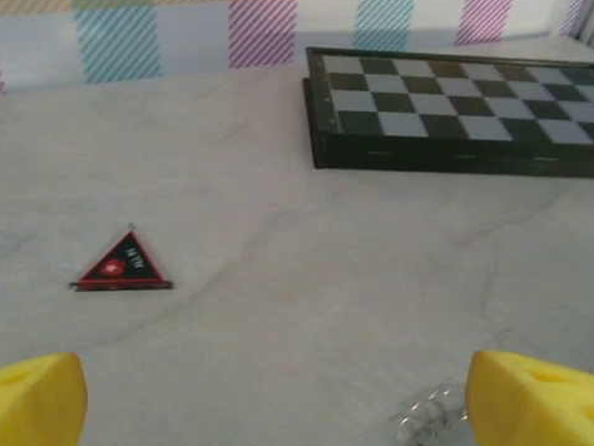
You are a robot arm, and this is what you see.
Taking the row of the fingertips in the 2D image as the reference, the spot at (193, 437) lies below it.
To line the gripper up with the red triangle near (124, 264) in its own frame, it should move 10.5 centimetres to the left and 12.8 centimetres down.
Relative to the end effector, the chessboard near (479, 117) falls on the right.
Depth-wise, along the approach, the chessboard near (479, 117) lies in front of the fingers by 39.1 centimetres.
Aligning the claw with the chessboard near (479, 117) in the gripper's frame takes 20.2 centimetres to the right and 7.0 centimetres down.
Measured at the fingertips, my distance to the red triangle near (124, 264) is 28.0 centimetres.
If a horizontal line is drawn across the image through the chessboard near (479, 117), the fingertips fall below it.
